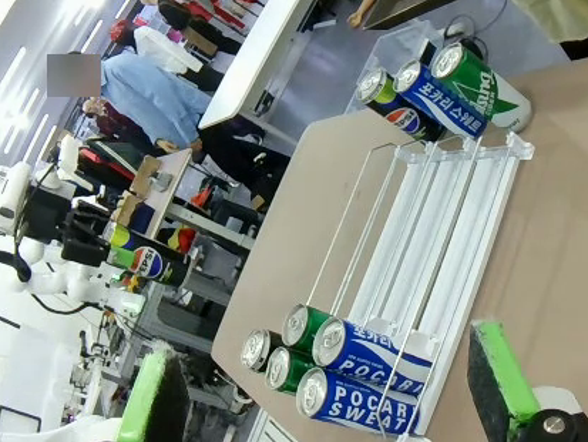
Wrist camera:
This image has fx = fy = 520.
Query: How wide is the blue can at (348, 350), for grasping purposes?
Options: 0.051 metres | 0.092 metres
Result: 0.051 metres
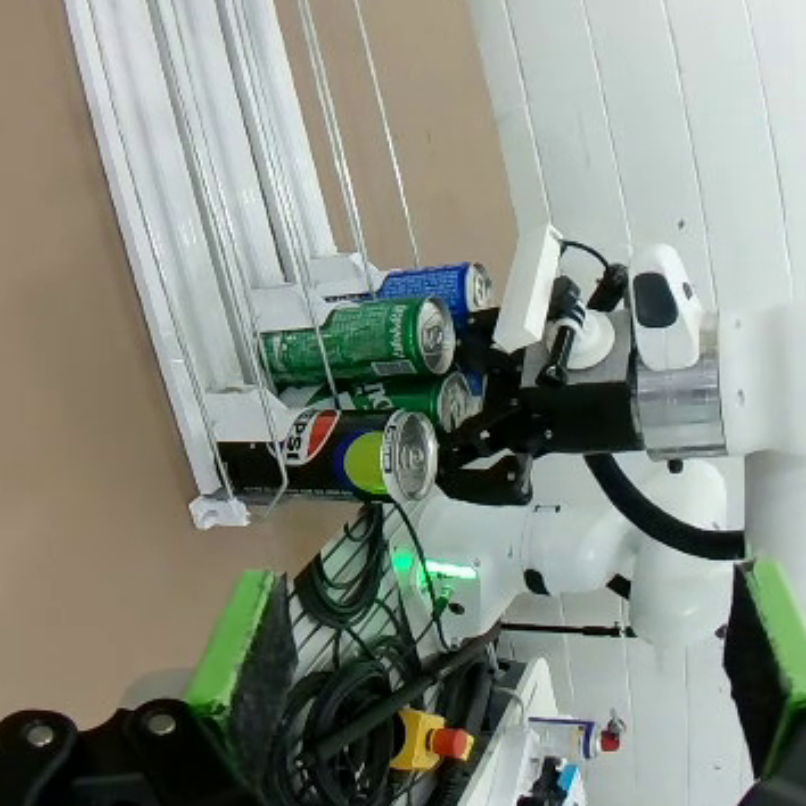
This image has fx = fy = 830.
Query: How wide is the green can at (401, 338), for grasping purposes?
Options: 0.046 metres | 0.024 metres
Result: 0.046 metres
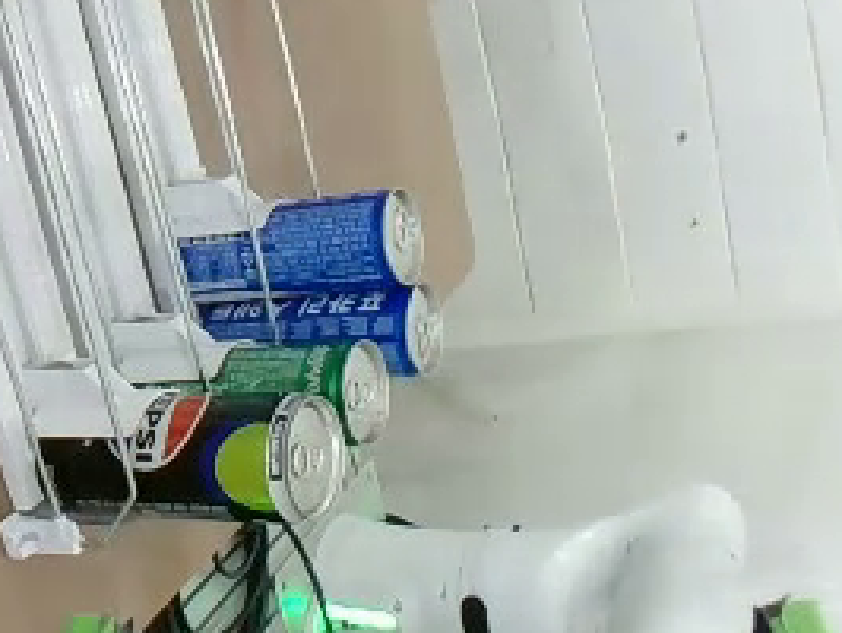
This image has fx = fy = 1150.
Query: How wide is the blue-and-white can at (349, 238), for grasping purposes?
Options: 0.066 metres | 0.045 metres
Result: 0.045 metres
